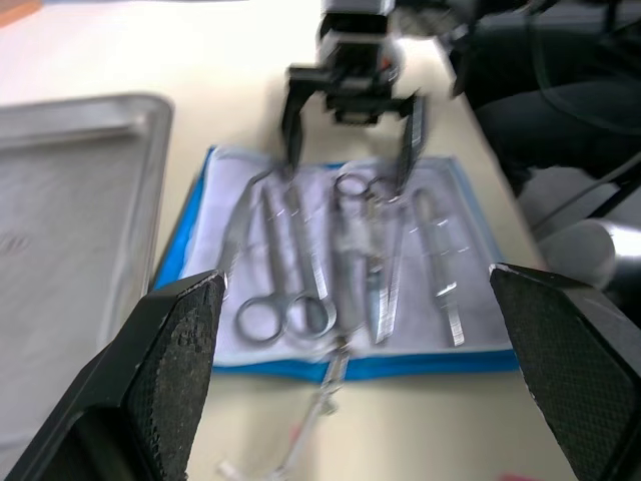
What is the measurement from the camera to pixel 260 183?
0.881 ft

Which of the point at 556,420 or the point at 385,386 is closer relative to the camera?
the point at 556,420

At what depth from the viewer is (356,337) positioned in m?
0.186

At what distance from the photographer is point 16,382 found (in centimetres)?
18.2

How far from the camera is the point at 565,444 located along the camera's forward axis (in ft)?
0.236

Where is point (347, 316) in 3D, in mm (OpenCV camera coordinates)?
(12, 36, 193)

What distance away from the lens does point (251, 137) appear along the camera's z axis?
0.314 metres

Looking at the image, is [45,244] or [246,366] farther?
[45,244]

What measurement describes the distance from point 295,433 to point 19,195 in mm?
270

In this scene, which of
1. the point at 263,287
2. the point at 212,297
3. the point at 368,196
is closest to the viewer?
the point at 212,297

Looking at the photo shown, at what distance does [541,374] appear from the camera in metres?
0.080

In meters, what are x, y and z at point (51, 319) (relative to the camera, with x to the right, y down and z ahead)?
(-0.144, 0.041, 0.205)

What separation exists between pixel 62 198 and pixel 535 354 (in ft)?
1.006

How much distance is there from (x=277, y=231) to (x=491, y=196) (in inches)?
5.54

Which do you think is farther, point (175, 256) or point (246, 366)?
point (175, 256)

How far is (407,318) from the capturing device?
19.1 centimetres

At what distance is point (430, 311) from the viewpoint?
194 millimetres

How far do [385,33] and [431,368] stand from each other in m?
0.202

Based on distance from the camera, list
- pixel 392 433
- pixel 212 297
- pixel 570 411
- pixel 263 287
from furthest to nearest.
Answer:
1. pixel 263 287
2. pixel 392 433
3. pixel 212 297
4. pixel 570 411

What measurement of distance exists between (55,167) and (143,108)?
8.5cm

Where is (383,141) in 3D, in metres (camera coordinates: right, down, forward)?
(0.047, -0.079, 0.308)

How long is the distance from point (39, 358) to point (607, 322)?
0.229 m

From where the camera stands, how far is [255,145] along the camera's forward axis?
1.004 ft
